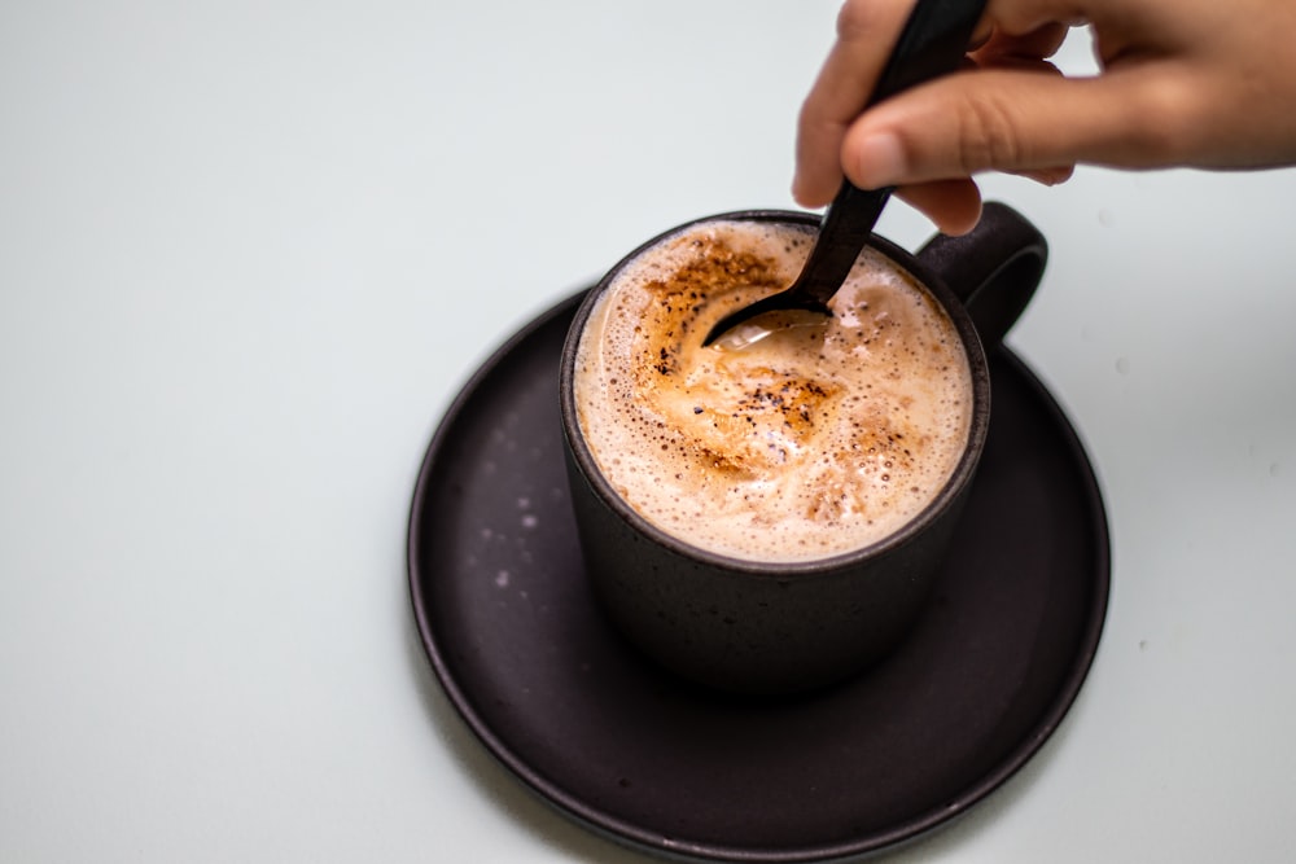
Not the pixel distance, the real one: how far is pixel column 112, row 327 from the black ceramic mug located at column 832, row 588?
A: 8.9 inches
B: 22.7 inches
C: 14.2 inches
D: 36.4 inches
A

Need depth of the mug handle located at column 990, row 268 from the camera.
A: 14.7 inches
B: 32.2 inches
A

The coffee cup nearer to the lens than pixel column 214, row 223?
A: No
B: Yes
B

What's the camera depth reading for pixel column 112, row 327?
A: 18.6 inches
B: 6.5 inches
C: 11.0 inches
A

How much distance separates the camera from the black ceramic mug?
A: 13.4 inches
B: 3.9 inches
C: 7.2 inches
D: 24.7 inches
A

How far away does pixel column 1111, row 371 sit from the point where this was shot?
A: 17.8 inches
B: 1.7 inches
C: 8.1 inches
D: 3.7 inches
A

